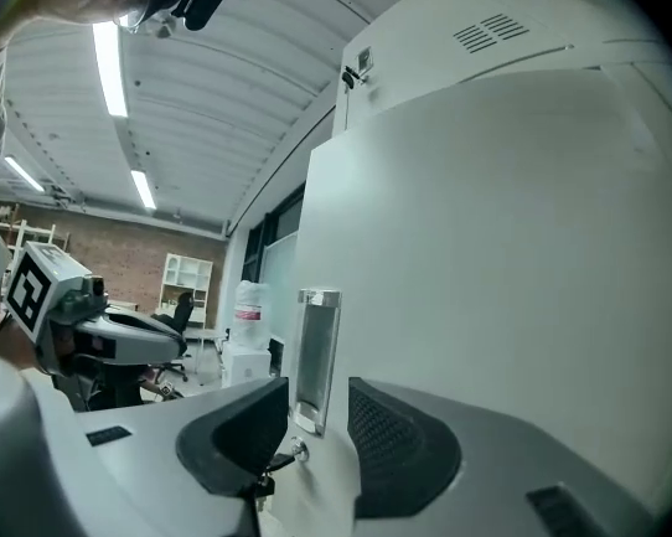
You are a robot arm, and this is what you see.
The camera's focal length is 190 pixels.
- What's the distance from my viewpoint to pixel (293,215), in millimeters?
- ~2395 millimeters
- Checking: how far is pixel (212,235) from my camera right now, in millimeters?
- ~3786 millimeters
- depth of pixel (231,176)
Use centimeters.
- ~238.9 centimeters
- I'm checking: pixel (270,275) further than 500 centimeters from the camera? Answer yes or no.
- no
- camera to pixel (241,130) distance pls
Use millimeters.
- ~1634 millimeters
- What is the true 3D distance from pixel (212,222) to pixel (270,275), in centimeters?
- ~267.8 centimeters
